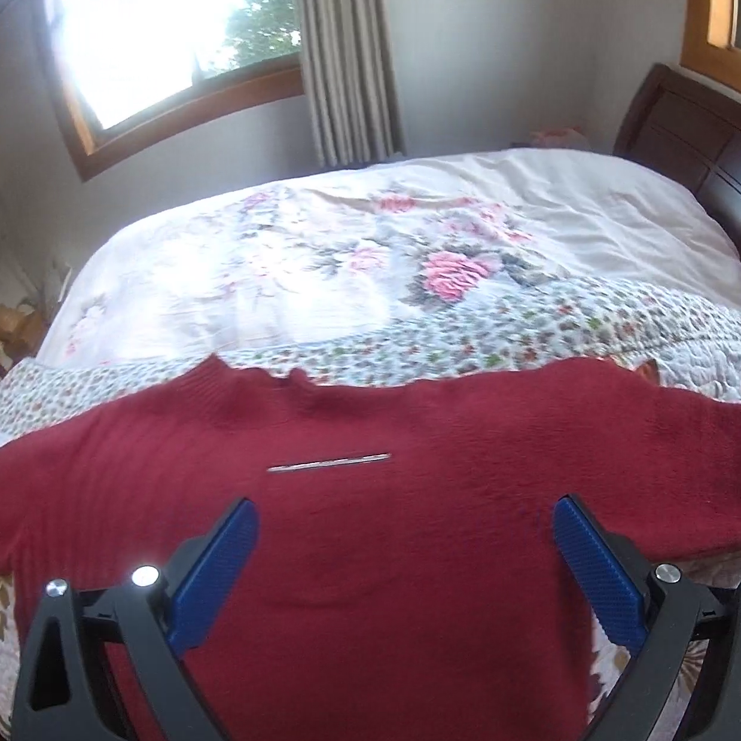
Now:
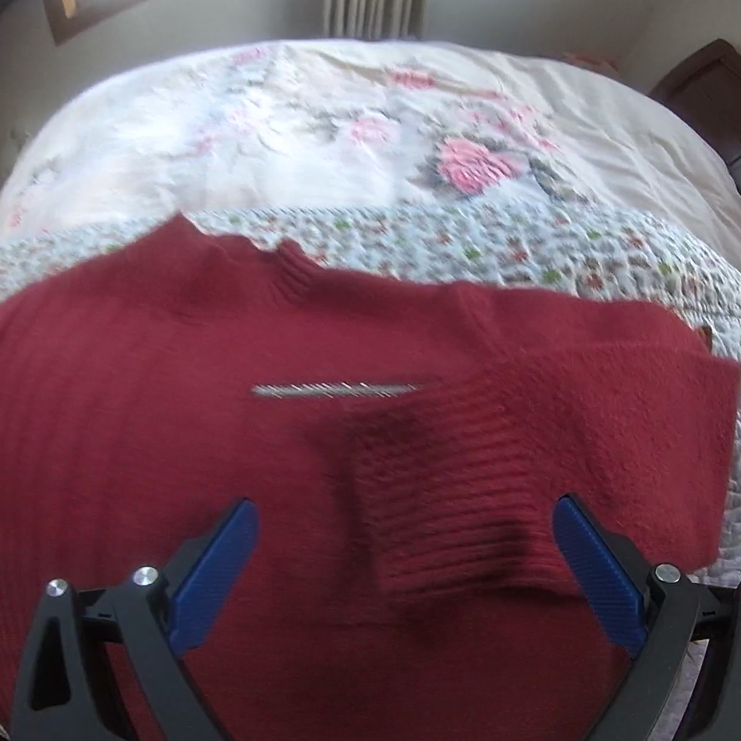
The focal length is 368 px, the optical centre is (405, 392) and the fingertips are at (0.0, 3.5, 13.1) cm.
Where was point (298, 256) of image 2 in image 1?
[304, 380]
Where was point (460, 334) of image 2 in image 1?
[416, 418]
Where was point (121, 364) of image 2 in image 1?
[181, 458]
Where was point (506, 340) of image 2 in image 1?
[448, 418]
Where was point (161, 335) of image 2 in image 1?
[208, 441]
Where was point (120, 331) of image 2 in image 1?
[177, 438]
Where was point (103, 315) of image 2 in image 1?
[164, 427]
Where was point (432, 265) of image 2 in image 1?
[403, 372]
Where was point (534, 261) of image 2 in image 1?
[480, 351]
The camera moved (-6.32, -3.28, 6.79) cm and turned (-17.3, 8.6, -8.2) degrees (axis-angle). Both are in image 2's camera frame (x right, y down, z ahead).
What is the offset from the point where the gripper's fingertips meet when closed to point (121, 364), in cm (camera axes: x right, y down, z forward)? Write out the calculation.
In image 1: (181, 458)
Lens distortion: too large to triangulate
Estimated depth ≈ 14.7 cm
Right of the camera ≈ -14.6 cm
Down from the camera ≈ -1.4 cm
From the fingertips = (right, down, depth) − fingertips = (-14.6, -1.4, 14.7) − (0.0, 3.5, 13.1) = (-14.6, -4.9, 1.6) cm
Between the fingers? no
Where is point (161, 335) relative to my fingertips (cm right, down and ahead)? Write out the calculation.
In image 1: (208, 441)
Lens distortion: too large to triangulate
Estimated depth ≈ 17.5 cm
Right of the camera ≈ -13.9 cm
Down from the camera ≈ -3.2 cm
From the fingertips = (right, down, depth) − fingertips = (-13.9, -3.2, 17.5) − (0.0, 3.5, 13.1) = (-13.9, -6.7, 4.4) cm
Between the fingers? no
